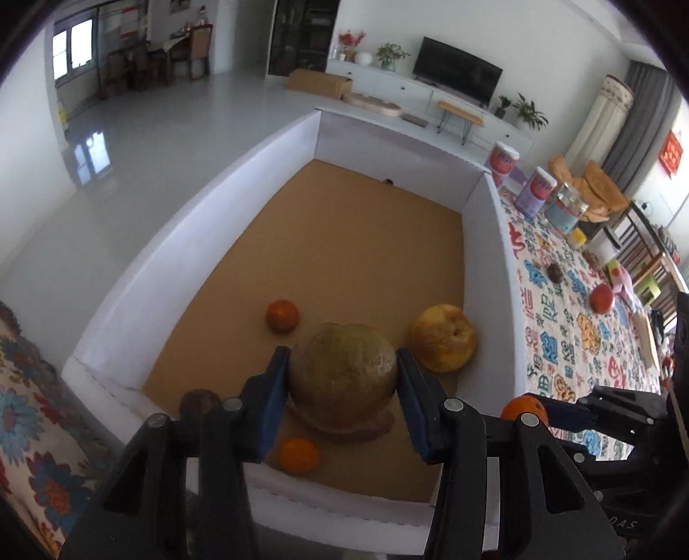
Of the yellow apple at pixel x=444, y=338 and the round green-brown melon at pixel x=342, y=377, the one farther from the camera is the yellow apple.
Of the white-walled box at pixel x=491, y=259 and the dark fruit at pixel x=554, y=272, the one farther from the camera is the dark fruit.
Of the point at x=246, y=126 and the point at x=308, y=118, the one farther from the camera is the point at x=246, y=126.
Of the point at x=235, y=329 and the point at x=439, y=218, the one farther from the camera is the point at x=439, y=218.
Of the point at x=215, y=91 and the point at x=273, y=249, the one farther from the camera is the point at x=215, y=91.
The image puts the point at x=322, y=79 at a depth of two thousand one hundred four millimetres.
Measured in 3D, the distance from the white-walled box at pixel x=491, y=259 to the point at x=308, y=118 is three hundred seventeen millimetres.
